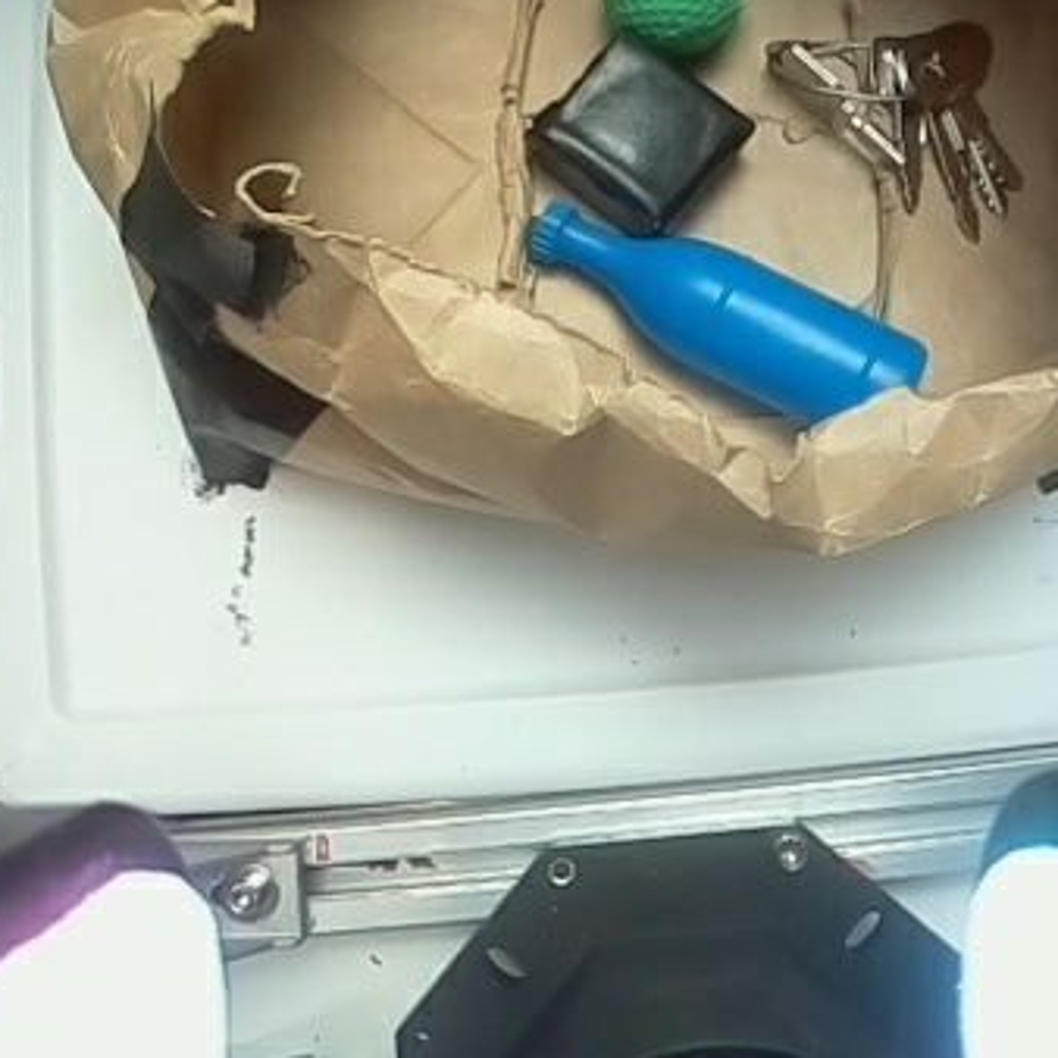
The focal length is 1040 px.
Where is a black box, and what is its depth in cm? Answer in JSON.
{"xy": [640, 129], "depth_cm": 27.9}
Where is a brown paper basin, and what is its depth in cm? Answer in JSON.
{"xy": [640, 411], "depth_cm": 17.7}
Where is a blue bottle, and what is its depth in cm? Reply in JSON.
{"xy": [727, 311], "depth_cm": 27.1}
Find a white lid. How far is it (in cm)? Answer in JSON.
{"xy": [640, 646], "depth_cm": 28.8}
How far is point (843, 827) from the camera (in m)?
0.282
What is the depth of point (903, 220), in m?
0.296
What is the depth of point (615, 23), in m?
0.286
